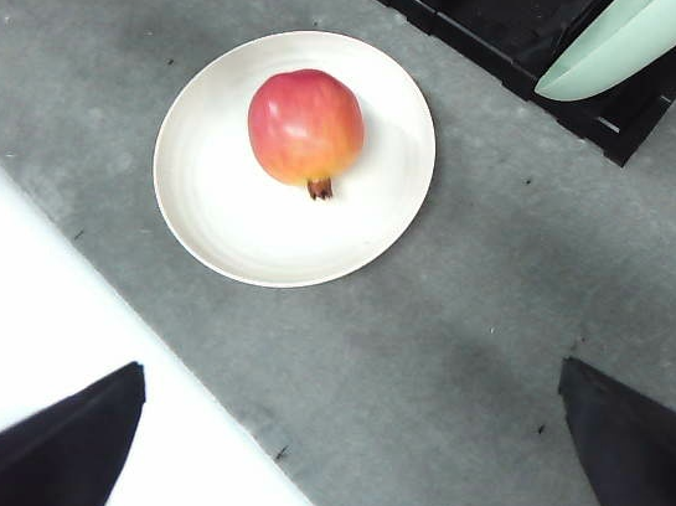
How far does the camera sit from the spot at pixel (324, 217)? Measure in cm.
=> The spot at pixel (324, 217) sits about 40.0 centimetres away.
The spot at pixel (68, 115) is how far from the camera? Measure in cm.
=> 45.8 centimetres, roughly.
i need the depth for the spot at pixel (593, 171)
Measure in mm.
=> That's 392 millimetres.
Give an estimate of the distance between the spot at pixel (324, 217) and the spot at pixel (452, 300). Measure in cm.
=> 10.7 centimetres or so.
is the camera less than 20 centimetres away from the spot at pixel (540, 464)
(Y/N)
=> N.
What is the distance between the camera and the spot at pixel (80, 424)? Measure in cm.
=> Estimated at 9.7 centimetres.
